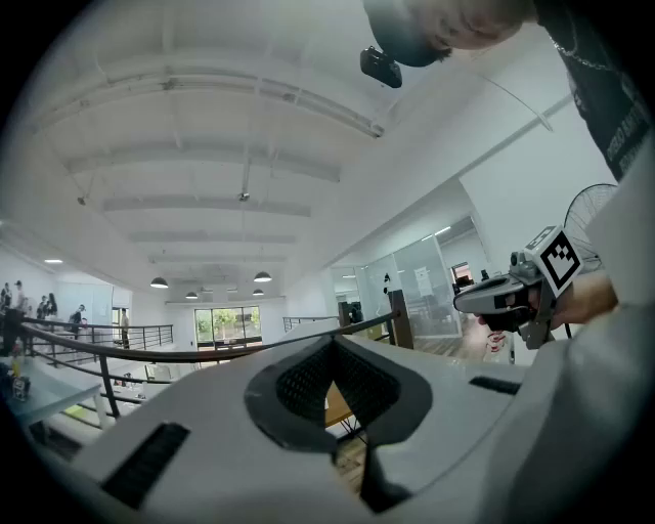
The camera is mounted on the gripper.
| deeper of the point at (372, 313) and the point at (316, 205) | The point at (372, 313) |
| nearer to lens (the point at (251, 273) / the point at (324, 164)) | The point at (324, 164) |
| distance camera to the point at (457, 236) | 19 ft |
